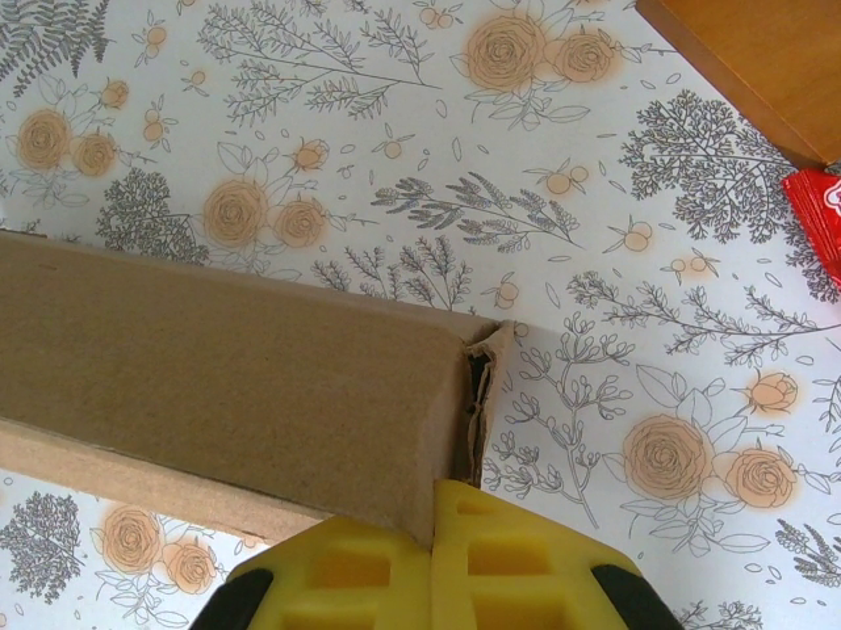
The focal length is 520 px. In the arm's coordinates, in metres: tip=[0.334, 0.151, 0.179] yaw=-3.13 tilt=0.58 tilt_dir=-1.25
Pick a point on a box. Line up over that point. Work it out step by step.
Box: pixel (769, 53)
Going straight down, the gripper lands at: (491, 421)
Gap right in the image: about 0.131 m
Gap up in the image: about 0.165 m
Image right, in the arm's axes = (cos(yaw), sin(yaw)) = (cos(-3.13), sin(-3.13)) = (-1.000, -0.012)
Image up, in the arm's axes = (-sin(yaw), cos(yaw)) = (0.012, -1.000)
Move = gap right * image right + gap up * image up = 0.131 * (-1.000, -0.012) + 0.165 * (0.012, -1.000) = (-0.129, -0.167) m
Goal = tip + move = (0.334, 0.151) + (-0.129, -0.167) = (0.205, -0.016) m
Length of the move = sqrt((-0.129)^2 + (-0.167)^2) = 0.211 m
Lined up before moving (within 0.02 m)? 0.211 >= 0.02, so no
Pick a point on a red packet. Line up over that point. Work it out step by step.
Red packet: pixel (812, 190)
Going straight down, the gripper lands at: (491, 421)
Gap right in the image: about 0.145 m
Gap up in the image: about 0.101 m
Image right, in the arm's axes = (cos(yaw), sin(yaw)) = (cos(-3.13), sin(-3.13)) = (-1.000, -0.012)
Image up, in the arm's axes = (-sin(yaw), cos(yaw)) = (0.012, -1.000)
Move = gap right * image right + gap up * image up = 0.145 * (-1.000, -0.012) + 0.101 * (0.012, -1.000) = (-0.144, -0.103) m
Goal = tip + move = (0.334, 0.151) + (-0.144, -0.103) = (0.190, 0.048) m
Length of the move = sqrt((-0.144)^2 + (-0.103)^2) = 0.177 m
Lined up before moving (within 0.02 m)? 0.177 >= 0.02, so no
